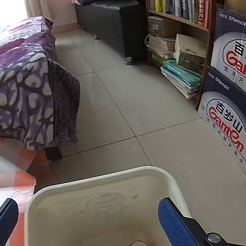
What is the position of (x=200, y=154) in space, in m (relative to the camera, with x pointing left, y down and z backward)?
(-0.284, 0.102, -0.616)

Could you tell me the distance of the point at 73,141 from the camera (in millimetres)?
482

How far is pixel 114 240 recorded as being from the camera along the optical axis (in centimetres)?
38.2

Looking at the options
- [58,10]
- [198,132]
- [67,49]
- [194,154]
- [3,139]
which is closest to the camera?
[3,139]

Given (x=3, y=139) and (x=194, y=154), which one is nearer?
(x=3, y=139)

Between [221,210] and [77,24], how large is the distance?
2379mm

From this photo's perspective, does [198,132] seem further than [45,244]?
Yes

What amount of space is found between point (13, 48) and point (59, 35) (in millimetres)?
1696

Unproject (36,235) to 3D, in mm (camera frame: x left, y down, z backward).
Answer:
(116, 156, -200)

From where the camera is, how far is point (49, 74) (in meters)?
0.426

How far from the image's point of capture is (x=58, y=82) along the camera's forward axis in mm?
445

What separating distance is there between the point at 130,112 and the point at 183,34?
58.5 centimetres

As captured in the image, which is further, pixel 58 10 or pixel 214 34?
pixel 58 10

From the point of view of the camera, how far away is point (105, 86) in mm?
953

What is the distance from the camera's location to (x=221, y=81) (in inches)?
22.76

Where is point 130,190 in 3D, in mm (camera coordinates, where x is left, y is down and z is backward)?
(-14, 109, -288)

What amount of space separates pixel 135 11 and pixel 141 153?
30.50 inches

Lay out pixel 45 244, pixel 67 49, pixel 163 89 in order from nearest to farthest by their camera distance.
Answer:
pixel 45 244, pixel 163 89, pixel 67 49

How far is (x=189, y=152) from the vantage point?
0.623 metres

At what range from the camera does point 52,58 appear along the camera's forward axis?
523mm

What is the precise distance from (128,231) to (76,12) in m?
2.314

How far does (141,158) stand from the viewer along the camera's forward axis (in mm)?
605

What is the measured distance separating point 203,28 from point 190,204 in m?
0.608
